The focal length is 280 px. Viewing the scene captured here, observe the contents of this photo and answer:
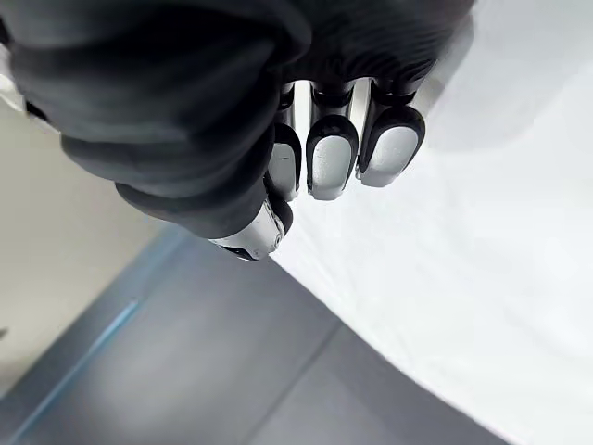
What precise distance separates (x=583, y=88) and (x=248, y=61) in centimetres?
10.7

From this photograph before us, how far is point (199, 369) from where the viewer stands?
108.3 centimetres

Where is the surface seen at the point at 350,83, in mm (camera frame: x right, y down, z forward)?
(20, -49, 92)

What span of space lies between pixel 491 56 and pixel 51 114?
13.1 centimetres

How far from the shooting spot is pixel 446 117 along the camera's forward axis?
0.412ft

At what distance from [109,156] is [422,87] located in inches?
4.96

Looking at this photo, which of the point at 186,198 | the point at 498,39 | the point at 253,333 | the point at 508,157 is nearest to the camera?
the point at 186,198

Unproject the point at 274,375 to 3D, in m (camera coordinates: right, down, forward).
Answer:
(-0.048, 0.491, 0.977)

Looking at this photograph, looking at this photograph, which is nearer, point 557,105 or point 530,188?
point 557,105

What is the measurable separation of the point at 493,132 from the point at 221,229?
0.118 m

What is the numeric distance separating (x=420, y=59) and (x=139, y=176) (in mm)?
81

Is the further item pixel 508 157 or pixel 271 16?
pixel 508 157

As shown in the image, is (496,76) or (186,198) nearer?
(186,198)

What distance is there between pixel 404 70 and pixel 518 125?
2.44 inches

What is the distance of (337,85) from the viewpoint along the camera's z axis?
0.087 m

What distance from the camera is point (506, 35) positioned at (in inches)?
3.56

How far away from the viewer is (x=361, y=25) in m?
0.066

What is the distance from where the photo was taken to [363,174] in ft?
0.390

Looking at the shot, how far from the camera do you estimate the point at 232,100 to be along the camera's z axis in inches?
2.08

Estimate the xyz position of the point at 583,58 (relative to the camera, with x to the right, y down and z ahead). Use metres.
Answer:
(0.089, -0.053, 0.081)

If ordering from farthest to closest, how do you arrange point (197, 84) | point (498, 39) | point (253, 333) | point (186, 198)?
point (253, 333) → point (498, 39) → point (186, 198) → point (197, 84)

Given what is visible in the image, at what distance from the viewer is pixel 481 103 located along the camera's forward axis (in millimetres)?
112

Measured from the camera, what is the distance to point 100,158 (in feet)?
0.202
